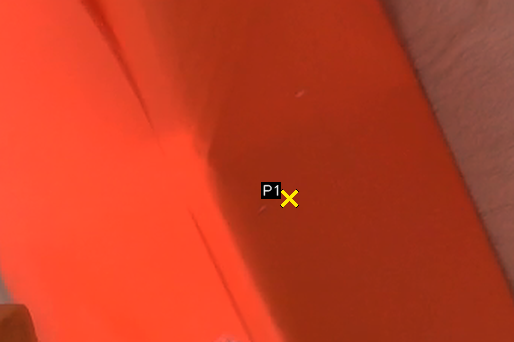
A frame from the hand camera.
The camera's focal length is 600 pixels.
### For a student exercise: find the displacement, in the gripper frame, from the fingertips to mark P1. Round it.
Left by 0 inches, up by 0 inches, forward by 1 inch

